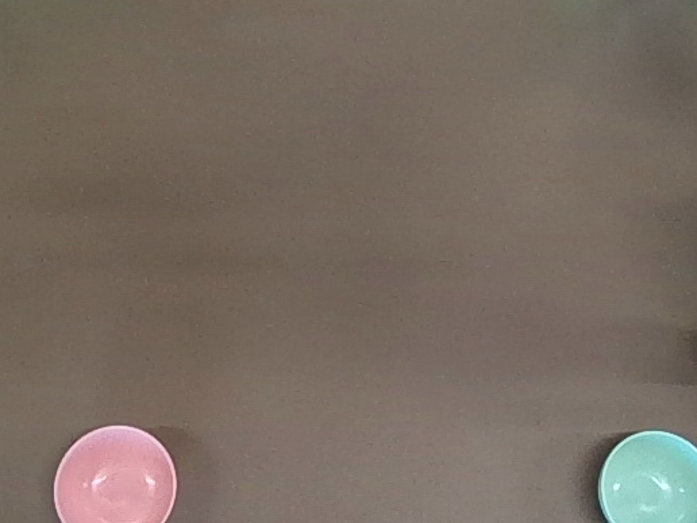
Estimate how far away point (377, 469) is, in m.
1.030
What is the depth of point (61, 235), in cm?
112.3
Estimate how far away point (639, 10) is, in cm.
122.4
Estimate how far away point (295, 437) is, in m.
1.042
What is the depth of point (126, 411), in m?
1.052
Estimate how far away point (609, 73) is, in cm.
119.3
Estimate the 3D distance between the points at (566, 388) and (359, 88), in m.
0.473
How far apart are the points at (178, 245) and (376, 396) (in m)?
0.312
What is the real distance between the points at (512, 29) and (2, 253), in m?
0.751
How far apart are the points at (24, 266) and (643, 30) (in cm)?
89.2
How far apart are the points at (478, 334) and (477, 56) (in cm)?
39.2
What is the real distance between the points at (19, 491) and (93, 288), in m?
0.256
